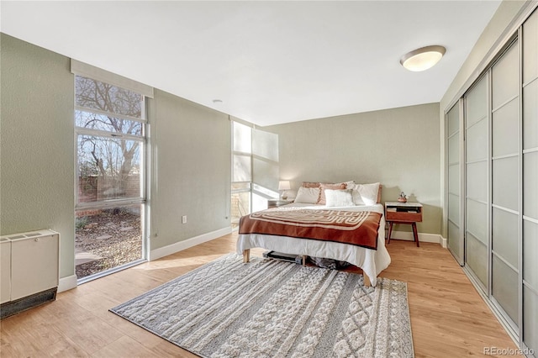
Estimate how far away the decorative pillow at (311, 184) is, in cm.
478.9
